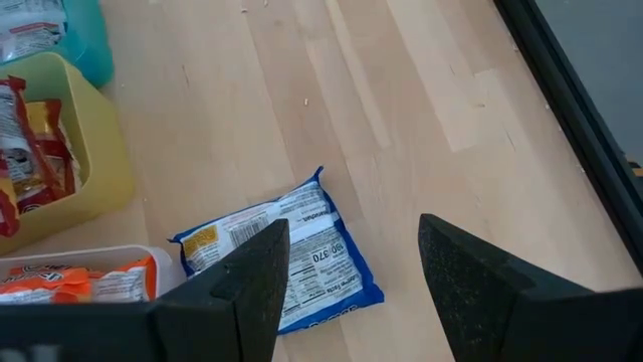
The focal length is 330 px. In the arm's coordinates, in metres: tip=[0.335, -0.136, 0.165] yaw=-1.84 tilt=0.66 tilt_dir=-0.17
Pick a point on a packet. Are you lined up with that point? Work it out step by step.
Packet: at (332, 288)
Spot straight below the gripper: (349, 260)
Error right in the picture ≈ -0.014 m
Error up in the picture ≈ -0.020 m
Picture right, in the arm's axes = (cos(yaw), sin(yaw)) = (cos(-1.84), sin(-1.84)) = (-0.266, -0.964)
Picture up, in the arm's axes = (-sin(yaw), cos(yaw)) = (0.964, -0.266)
Move = error right · picture right + error up · picture up = -0.014 · (-0.266, -0.964) + (-0.020) · (0.964, -0.266) = (-0.016, 0.019) m
Goal = tip + move = (0.335, -0.136) + (-0.016, 0.019) = (0.319, -0.117) m
Distance to move = √((-0.016)² + 0.019²) = 0.025 m
Lined up (within 0.02 m)? 0.025 ≥ 0.02, so no
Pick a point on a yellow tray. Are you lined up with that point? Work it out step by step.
Yellow tray: at (54, 79)
Spot straight below the gripper: (349, 260)
Error right in the picture ≈ -0.247 m
Error up in the picture ≈ 0.148 m
Picture right, in the arm's axes = (cos(yaw), sin(yaw)) = (cos(-1.84), sin(-1.84)) = (-0.266, -0.964)
Picture up, in the arm's axes = (-sin(yaw), cos(yaw)) = (0.964, -0.266)
Move = error right · picture right + error up · picture up = -0.247 · (-0.266, -0.964) + 0.148 · (0.964, -0.266) = (0.208, 0.199) m
Goal = tip + move = (0.335, -0.136) + (0.208, 0.199) = (0.543, 0.063) m
Distance to move = √(0.208² + 0.199²) = 0.288 m
Lined up (within 0.02 m)? 0.288 ≥ 0.02, so no
